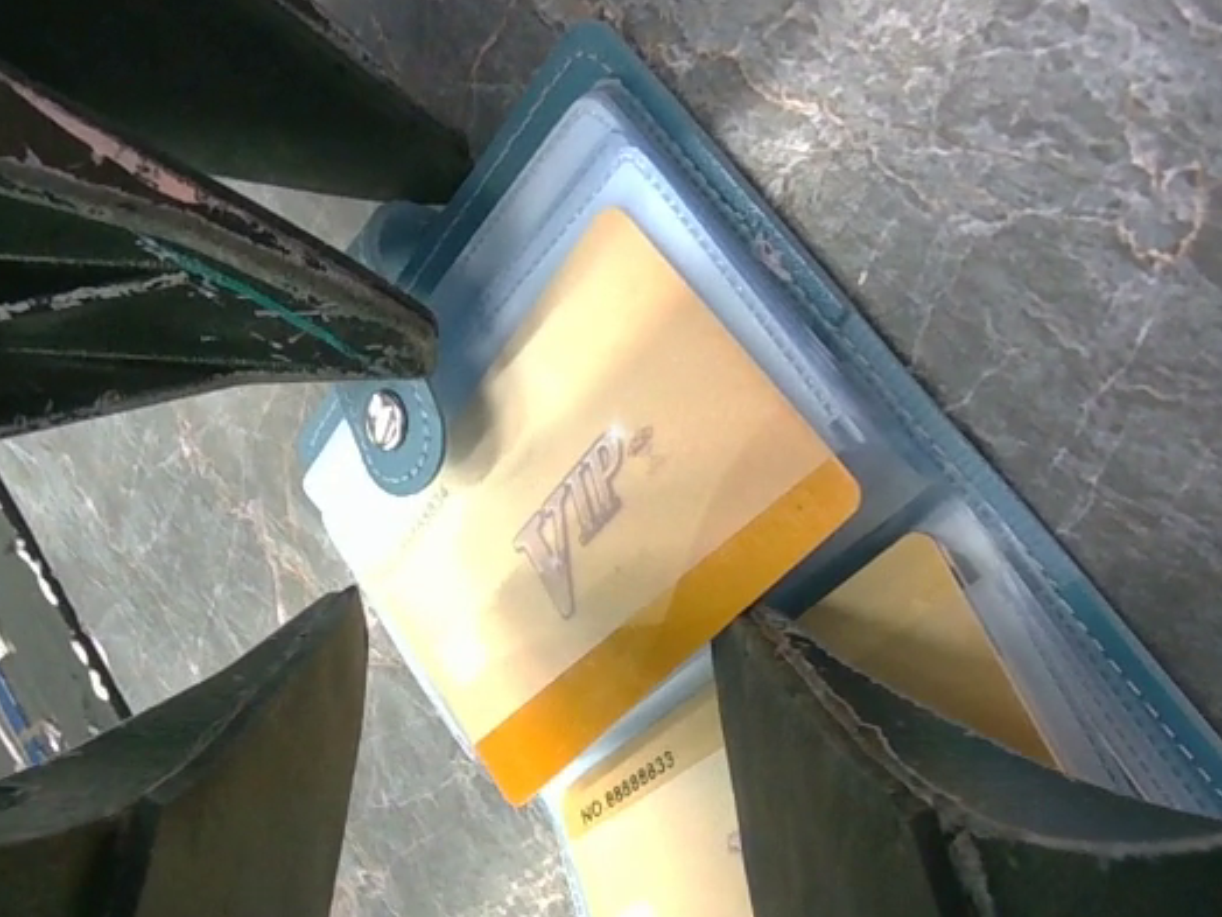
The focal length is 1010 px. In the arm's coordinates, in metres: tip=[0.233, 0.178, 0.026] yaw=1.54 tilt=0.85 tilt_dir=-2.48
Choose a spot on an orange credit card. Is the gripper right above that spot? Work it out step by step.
Orange credit card: at (640, 488)
Where the gripper would land: (559, 601)
Gap right in the image ≈ 0.012 m
Gap up in the image ≈ 0.019 m
Image right, in the arm's axes = (cos(yaw), sin(yaw)) = (cos(1.54), sin(1.54)) = (0.031, 1.000)
Image up, in the arm's axes = (-sin(yaw), cos(yaw)) = (-1.000, 0.031)
Move = gap right × image right + gap up × image up = 0.012 × (0.031, 1.000) + 0.019 × (-1.000, 0.031) = (-0.019, 0.013) m
Target = tip + move = (0.233, 0.178) + (-0.019, 0.013) = (0.214, 0.191) m
Length of the move = √((-0.019)² + 0.013²) = 0.023 m
Lined up (within 0.02 m)? 0.023 ≥ 0.02, so no
